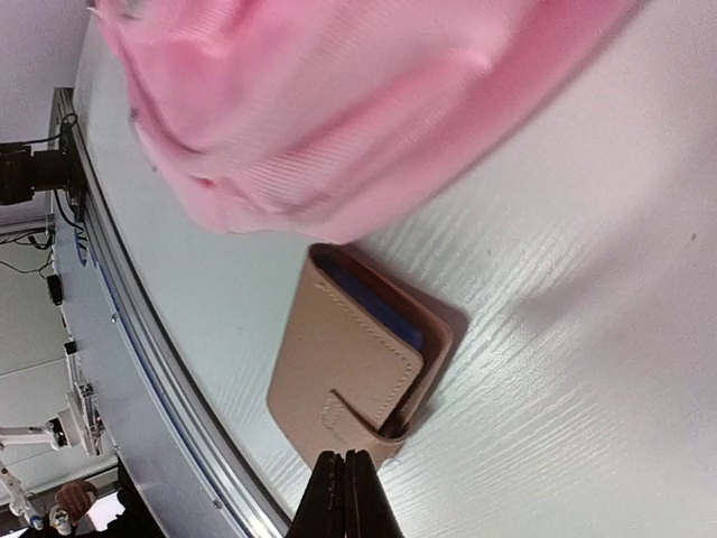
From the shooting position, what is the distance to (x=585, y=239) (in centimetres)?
10.9

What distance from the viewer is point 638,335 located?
0.101 m

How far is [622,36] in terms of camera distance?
8.6 cm

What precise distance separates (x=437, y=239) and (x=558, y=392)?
2.92 inches

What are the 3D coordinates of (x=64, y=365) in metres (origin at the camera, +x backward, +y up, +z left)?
(-1.465, -0.461, 1.374)

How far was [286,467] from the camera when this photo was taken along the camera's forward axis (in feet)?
0.802

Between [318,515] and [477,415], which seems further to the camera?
[477,415]

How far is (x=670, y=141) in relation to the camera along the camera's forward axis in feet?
0.278

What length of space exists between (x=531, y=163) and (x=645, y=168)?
0.128ft

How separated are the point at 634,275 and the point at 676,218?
0.075ft

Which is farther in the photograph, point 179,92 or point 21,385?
point 21,385

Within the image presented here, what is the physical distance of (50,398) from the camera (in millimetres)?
1439

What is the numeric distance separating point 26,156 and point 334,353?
54.8 cm

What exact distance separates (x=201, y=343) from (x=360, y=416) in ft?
0.600

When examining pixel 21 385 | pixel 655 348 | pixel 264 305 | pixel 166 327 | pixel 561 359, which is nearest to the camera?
pixel 655 348

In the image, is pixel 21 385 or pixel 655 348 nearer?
pixel 655 348

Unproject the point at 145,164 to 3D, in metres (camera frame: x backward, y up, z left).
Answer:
(-0.311, 0.097, 0.188)

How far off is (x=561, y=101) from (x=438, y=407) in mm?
129

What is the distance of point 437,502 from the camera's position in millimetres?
165

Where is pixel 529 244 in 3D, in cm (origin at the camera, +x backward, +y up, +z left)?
(-12.2, 0.9, -6.1)

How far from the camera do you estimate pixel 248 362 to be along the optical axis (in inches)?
9.73

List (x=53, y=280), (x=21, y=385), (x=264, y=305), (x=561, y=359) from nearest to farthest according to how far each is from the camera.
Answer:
(x=561, y=359), (x=264, y=305), (x=53, y=280), (x=21, y=385)

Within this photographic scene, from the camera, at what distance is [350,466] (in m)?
0.080
